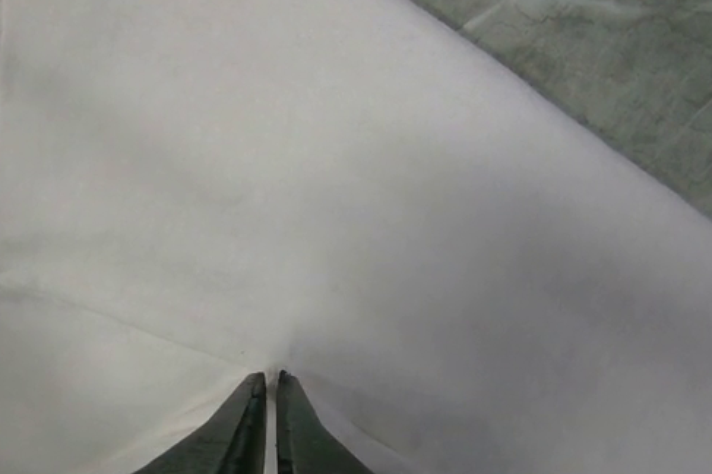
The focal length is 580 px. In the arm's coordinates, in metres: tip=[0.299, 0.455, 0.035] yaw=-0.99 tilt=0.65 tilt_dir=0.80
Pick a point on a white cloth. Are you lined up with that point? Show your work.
White cloth: pixel (225, 174)
Where the gripper would land if lowered vertically: (276, 377)
Error right in the picture ≈ -0.013 m
Error up in the picture ≈ 0.054 m
Picture right, in the arm's axes = (cos(yaw), sin(yaw)) = (cos(-0.99), sin(-0.99)) = (0.549, -0.836)
Picture up, in the arm's axes = (-sin(yaw), cos(yaw)) = (0.836, 0.549)
Move = error right · picture right + error up · picture up = -0.013 · (0.549, -0.836) + 0.054 · (0.836, 0.549) = (0.038, 0.041) m
New position = tip + move = (0.299, 0.455) + (0.038, 0.041) = (0.337, 0.496) m
Distance to move = √(0.038² + 0.041²) = 0.056 m
Lined up (within 0.02 m)? 0.056 ≥ 0.02, so no
